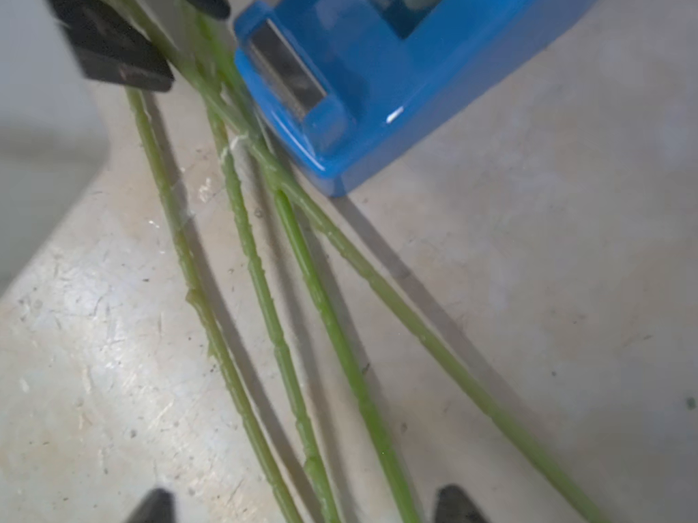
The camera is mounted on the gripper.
1. Depth of the stems at (x=275, y=340) from the viewer?
A. 0.076 m
B. 0.150 m
C. 0.295 m
D. 0.578 m
B.
2. The stems at (x=275, y=340) is on the left or the right of the end effector?
A. left
B. right
A.
